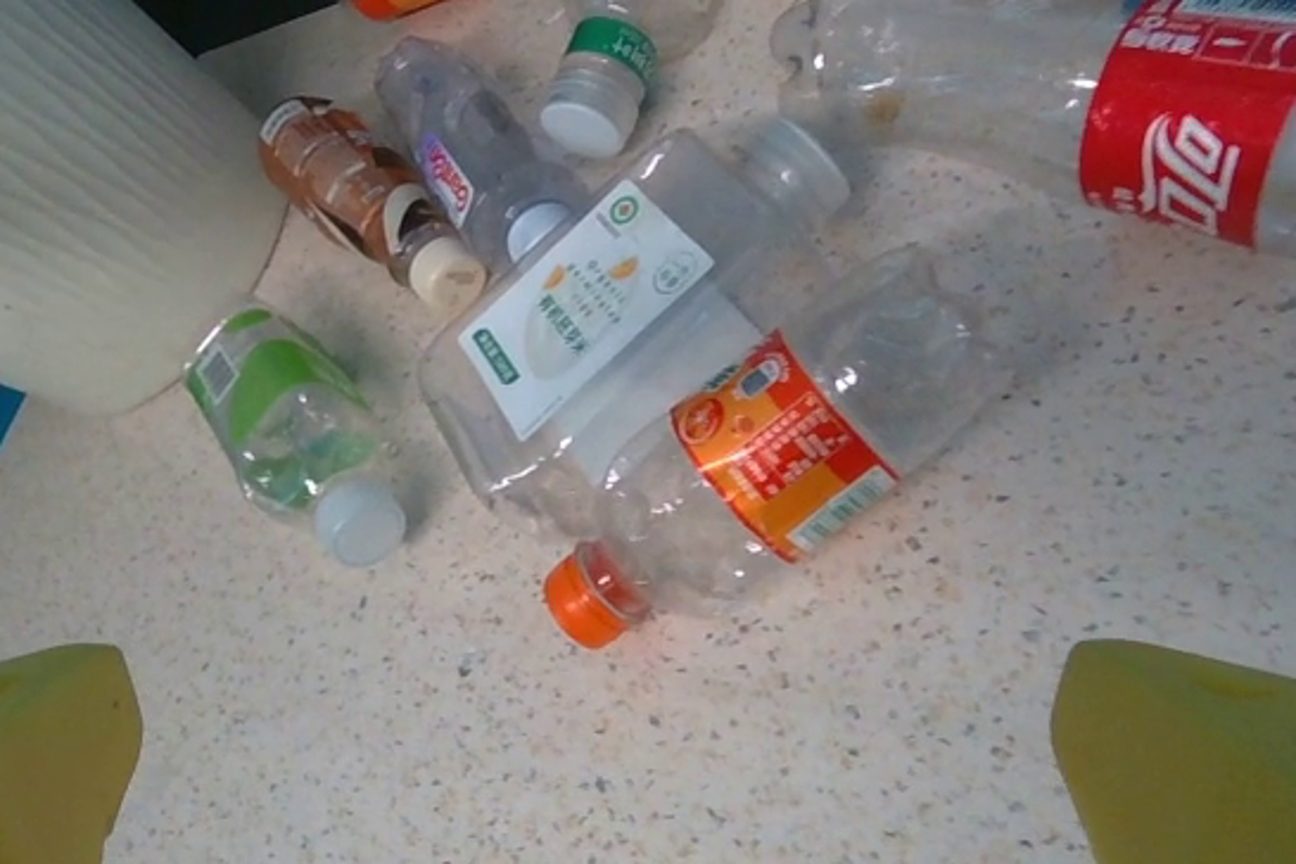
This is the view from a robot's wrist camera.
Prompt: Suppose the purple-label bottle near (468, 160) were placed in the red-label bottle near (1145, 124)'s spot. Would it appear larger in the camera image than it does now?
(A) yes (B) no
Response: (A) yes

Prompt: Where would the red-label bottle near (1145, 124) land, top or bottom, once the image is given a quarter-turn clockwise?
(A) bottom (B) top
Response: (A) bottom

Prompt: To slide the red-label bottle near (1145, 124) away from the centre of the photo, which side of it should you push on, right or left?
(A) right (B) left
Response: (B) left

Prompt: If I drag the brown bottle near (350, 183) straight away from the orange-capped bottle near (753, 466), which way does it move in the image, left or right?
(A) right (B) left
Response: (B) left

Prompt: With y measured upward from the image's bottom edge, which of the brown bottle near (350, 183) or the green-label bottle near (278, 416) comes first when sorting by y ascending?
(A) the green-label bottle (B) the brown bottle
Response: (A) the green-label bottle

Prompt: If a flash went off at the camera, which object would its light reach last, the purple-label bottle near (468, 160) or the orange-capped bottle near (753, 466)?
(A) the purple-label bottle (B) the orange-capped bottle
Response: (A) the purple-label bottle

